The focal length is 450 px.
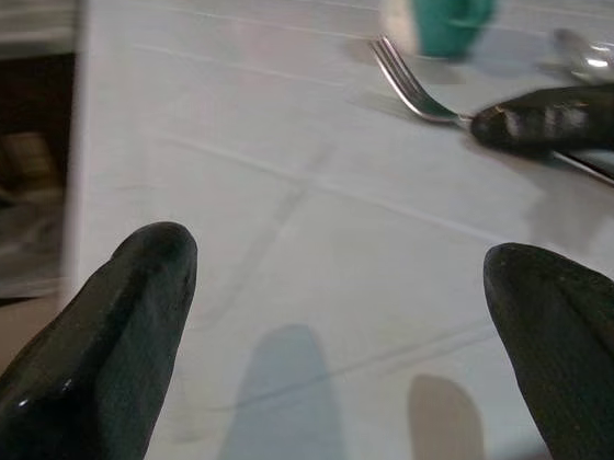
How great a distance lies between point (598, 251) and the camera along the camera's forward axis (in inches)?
6.59

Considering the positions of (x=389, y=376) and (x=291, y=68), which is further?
(x=291, y=68)

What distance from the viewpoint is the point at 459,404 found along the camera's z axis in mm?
119

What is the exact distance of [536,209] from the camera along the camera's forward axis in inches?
7.35

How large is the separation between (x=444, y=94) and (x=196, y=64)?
176 mm

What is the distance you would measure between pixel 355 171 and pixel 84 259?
0.120 m

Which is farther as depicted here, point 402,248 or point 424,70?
point 424,70

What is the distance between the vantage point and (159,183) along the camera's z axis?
20.2 centimetres

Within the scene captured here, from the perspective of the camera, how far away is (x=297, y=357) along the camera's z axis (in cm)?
13.1

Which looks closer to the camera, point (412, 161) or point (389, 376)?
point (389, 376)

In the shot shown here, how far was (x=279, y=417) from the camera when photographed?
11.6 cm

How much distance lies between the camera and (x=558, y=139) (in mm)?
206

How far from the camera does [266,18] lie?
16.57 inches

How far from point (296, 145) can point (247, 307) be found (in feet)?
0.357

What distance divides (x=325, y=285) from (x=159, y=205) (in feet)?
0.271

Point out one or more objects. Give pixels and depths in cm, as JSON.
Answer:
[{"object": "fork", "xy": [412, 83], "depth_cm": 27.9}]

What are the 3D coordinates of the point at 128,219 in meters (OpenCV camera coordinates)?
(-0.072, -0.004, 0.181)

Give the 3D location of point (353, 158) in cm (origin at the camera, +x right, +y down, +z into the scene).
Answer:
(2.3, -3.5, 21.9)
